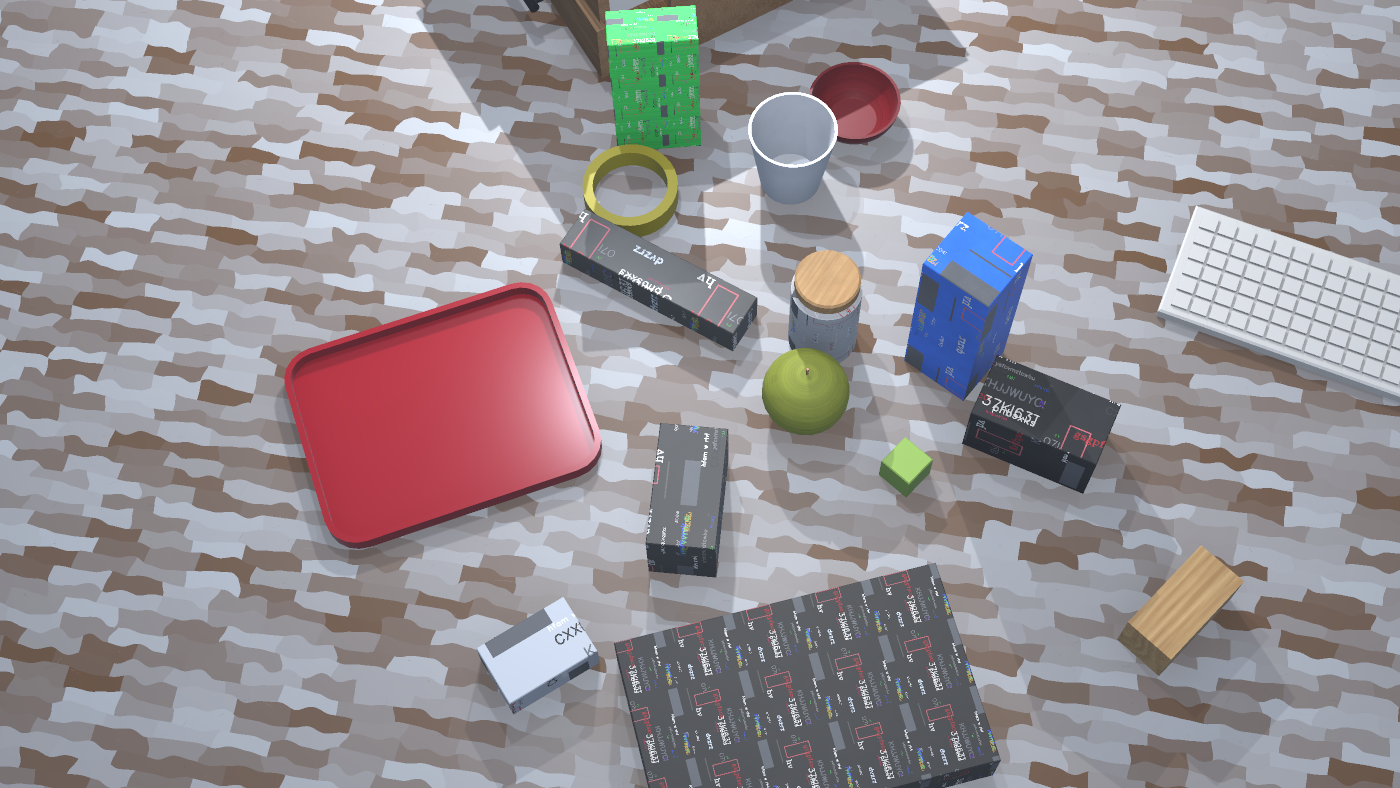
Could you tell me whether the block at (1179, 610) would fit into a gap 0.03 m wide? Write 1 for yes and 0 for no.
0
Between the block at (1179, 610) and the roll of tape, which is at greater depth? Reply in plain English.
It would be the roll of tape.
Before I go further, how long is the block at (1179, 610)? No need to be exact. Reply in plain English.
Best guess, 0.1 m.
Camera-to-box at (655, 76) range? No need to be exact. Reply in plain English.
1.8 m from the camera.
